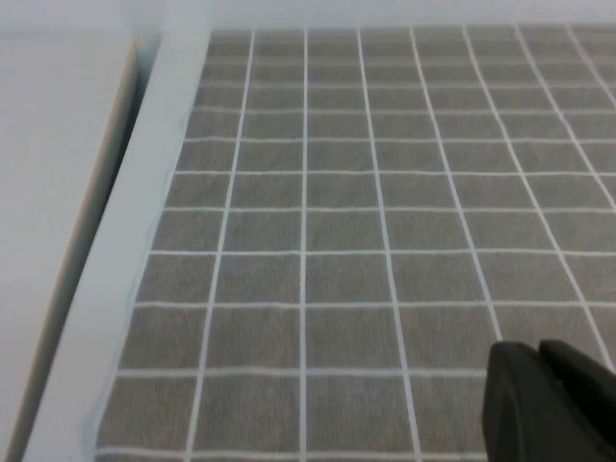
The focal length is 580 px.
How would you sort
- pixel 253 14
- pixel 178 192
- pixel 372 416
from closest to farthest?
1. pixel 372 416
2. pixel 178 192
3. pixel 253 14

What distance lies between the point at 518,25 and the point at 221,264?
0.418 m

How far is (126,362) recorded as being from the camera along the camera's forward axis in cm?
29.2

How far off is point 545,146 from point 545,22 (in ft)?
0.705

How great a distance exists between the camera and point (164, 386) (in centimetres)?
28.1

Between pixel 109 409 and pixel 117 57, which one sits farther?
pixel 117 57

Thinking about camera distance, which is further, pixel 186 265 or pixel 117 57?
pixel 117 57

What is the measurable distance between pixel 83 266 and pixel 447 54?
0.377 metres

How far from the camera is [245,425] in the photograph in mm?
266

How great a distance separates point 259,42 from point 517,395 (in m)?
0.522

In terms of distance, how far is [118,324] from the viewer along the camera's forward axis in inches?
12.18

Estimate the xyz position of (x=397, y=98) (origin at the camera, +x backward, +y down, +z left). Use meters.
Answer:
(-0.485, -0.117, -0.078)

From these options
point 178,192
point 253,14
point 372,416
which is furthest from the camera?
point 253,14

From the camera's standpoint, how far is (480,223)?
14.49 inches

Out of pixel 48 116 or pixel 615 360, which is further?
pixel 48 116

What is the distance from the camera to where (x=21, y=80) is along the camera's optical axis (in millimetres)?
495

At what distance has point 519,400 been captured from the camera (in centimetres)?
8.8

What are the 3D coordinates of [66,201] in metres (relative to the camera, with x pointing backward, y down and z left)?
(-0.379, -0.024, 0.154)

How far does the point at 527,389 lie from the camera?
0.298 ft

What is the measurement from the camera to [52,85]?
0.489m

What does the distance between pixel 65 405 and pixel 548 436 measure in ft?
0.818

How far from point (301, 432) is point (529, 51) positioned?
44.1 centimetres

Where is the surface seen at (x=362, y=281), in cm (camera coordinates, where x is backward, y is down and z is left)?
(-33.2, 2.4, -3.3)
